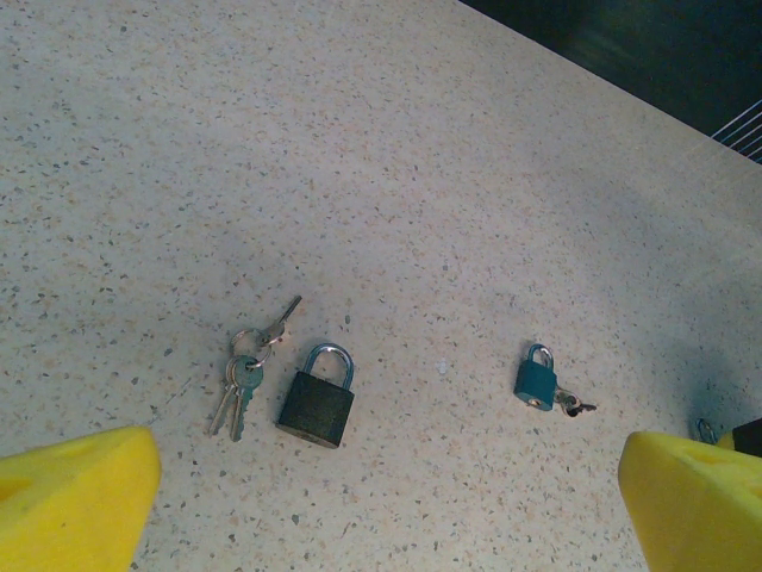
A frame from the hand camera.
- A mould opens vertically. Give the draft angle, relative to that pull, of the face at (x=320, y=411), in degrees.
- 88°
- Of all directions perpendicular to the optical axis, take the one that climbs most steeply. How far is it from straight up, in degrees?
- 53°
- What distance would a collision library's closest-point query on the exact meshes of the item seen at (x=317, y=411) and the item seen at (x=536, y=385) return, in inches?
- 4.4 inches
